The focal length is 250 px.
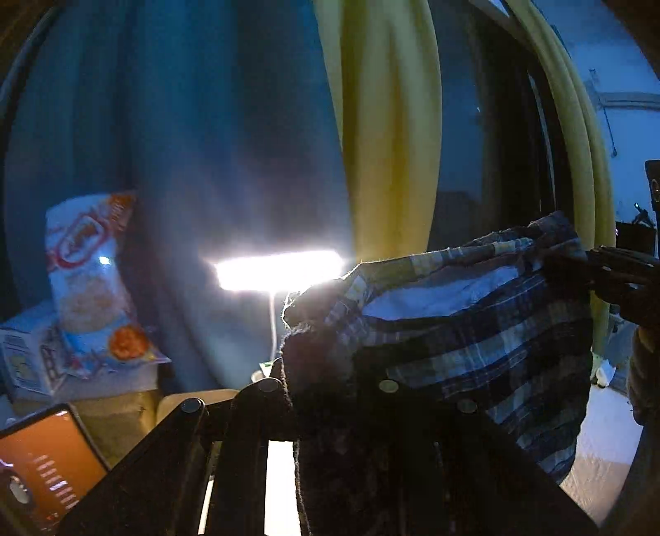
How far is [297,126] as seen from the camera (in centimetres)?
29.0

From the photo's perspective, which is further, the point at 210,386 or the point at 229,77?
the point at 210,386

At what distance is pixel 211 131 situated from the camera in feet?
0.940

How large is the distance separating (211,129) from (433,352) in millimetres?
365

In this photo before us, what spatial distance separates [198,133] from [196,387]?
434 millimetres

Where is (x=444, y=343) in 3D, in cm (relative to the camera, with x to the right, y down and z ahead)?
(5.7, 3.6, 11.2)

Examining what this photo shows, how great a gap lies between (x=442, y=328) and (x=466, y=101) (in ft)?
4.231

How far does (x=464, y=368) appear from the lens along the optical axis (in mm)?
105

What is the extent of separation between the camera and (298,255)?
0.291m

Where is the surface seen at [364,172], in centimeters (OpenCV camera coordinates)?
(5.9, -16.4, 39.6)

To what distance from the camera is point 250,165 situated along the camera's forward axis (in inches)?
12.40

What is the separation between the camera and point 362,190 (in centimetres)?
40.4

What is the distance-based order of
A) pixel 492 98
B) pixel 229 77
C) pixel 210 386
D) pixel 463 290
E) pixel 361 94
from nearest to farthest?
pixel 463 290 → pixel 229 77 → pixel 361 94 → pixel 210 386 → pixel 492 98

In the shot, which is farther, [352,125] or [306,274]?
[352,125]

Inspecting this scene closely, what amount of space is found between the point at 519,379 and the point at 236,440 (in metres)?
0.144

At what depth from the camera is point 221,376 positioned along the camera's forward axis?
39.7cm

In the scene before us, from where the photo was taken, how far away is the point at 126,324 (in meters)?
0.272
